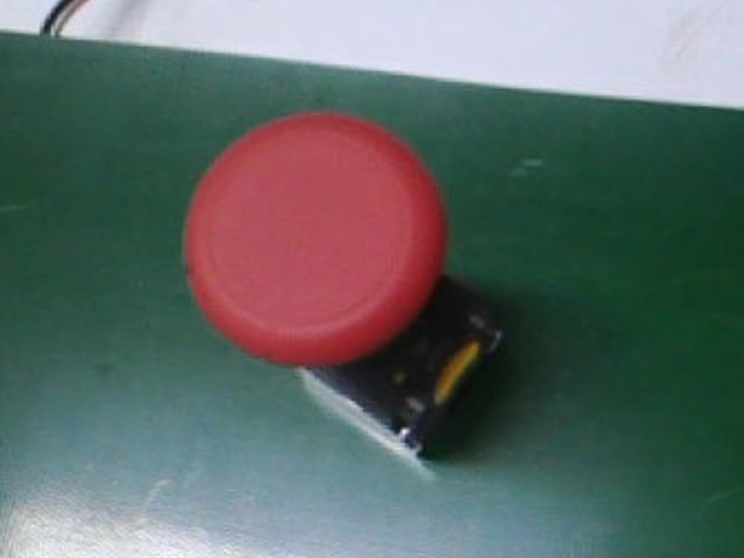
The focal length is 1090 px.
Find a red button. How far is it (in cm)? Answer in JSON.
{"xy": [317, 222], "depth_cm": 15.1}
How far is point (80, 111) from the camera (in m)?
0.243
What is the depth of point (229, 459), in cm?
22.3
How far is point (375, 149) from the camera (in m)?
0.153
